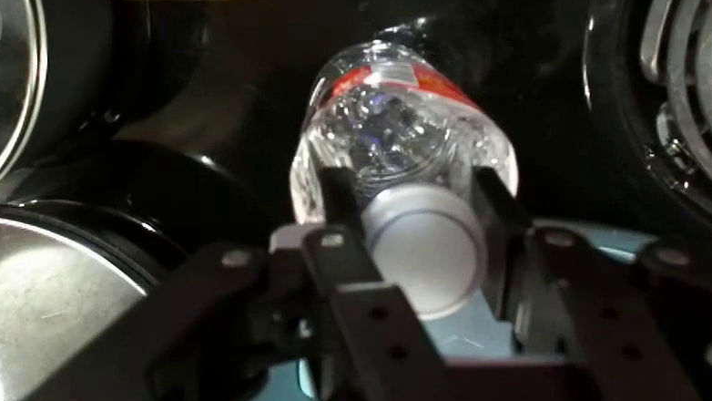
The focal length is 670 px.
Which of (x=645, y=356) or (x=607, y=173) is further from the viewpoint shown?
(x=607, y=173)

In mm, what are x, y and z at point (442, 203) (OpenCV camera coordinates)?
(20, 1, 162)

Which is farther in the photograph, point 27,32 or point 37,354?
point 37,354

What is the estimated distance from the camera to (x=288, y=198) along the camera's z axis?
0.40 m

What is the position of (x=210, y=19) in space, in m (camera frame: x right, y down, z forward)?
(-0.084, -0.104, 0.372)

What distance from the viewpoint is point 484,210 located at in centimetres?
15.8

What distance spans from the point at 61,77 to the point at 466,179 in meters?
0.21

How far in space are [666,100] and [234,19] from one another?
0.23 metres

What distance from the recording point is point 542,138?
14.32 inches

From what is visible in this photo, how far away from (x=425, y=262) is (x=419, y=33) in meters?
0.22

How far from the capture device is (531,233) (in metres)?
0.14

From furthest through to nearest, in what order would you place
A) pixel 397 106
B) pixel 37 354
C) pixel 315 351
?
pixel 37 354 → pixel 397 106 → pixel 315 351

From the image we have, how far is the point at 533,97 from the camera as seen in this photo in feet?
1.17

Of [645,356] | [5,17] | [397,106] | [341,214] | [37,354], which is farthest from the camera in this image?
[37,354]

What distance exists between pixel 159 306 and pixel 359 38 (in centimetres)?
27.9

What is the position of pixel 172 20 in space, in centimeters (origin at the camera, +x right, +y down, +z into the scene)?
(-10.7, -10.5, 37.6)

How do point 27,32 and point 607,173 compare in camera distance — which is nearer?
point 27,32

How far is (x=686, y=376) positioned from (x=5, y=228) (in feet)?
1.17

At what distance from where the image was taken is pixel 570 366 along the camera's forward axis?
0.10 m

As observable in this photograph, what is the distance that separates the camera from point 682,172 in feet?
1.15

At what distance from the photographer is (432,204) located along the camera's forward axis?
161 mm

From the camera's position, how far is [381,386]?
85mm

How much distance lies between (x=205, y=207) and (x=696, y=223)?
0.27 meters
